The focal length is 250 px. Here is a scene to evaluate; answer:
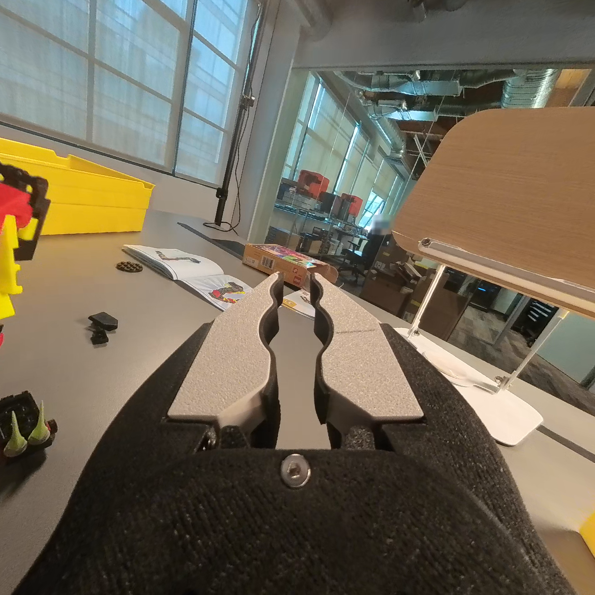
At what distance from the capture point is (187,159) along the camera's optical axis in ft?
9.78

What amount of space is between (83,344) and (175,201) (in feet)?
10.87

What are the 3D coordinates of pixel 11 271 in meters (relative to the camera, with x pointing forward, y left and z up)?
(0.081, 0.093, 0.009)

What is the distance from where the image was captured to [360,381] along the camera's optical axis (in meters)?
0.07

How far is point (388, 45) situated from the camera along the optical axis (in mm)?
2449

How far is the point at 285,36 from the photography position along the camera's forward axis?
9.566 feet

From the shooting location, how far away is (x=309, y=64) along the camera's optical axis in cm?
293.7

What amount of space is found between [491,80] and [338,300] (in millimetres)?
4028

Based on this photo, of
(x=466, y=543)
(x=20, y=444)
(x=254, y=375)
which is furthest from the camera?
(x=20, y=444)

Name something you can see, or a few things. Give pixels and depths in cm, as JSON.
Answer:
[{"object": "open instruction booklet", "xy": [183, 267], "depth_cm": 39.4}]

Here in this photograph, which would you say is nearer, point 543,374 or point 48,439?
point 48,439

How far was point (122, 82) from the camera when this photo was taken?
2.26 metres

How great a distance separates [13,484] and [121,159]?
3.16m

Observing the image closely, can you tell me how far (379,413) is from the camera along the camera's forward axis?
0.07 meters

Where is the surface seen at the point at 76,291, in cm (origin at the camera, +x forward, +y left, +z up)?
(27.1, 24.0, 0.6)

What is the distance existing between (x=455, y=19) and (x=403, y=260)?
2.51 m

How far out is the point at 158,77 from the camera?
244.3cm

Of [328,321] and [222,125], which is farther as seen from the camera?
[222,125]
